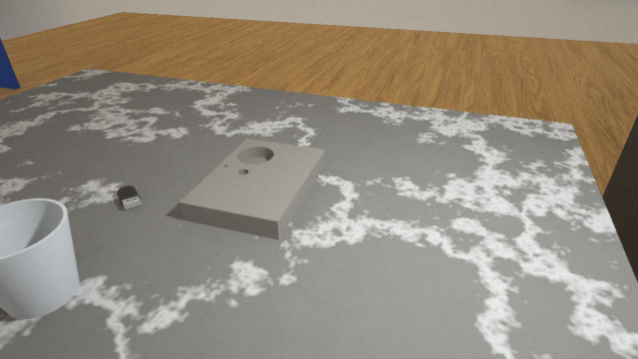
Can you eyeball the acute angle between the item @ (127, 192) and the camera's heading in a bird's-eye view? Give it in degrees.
33

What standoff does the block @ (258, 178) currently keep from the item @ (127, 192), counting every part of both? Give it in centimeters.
6.6

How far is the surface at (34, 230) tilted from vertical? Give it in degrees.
10

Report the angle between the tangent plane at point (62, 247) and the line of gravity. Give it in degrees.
9

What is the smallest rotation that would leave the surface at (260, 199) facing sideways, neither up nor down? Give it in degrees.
90

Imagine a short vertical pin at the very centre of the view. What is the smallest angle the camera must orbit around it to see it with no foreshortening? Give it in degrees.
32

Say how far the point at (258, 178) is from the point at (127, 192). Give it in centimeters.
16.6

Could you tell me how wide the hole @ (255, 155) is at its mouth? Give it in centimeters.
5.1

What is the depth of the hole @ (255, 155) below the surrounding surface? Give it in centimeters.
1.8

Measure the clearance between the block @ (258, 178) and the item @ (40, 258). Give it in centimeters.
11.5

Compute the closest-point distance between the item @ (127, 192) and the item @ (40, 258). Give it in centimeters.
10.0

